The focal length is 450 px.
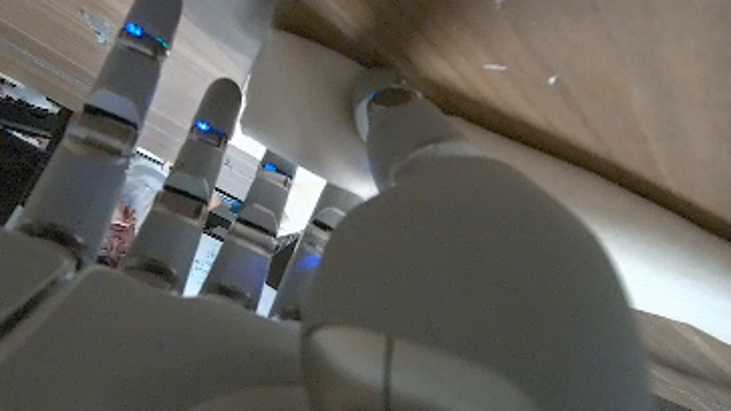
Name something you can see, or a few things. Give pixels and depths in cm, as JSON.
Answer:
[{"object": "cloth", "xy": [677, 232], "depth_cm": 15.5}]

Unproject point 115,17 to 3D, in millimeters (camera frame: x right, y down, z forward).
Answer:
(-118, -82, 193)

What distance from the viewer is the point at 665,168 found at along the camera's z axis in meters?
0.142

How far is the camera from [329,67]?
133 millimetres

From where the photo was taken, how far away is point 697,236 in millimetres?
159

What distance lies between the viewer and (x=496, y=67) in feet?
0.411

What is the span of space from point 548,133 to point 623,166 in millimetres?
23

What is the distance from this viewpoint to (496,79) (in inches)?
5.15

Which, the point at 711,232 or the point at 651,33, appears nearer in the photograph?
the point at 651,33

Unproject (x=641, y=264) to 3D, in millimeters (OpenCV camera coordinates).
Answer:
(85, 17, 155)

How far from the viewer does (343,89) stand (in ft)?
0.439

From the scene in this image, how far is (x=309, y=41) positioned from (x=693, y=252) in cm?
13.6

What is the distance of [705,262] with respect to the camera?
6.33 inches

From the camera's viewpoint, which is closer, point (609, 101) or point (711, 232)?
point (609, 101)

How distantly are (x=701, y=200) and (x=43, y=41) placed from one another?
37.2 cm

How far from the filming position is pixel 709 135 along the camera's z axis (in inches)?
4.75

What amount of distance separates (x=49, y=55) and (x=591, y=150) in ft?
1.230

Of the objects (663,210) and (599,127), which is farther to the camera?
(663,210)
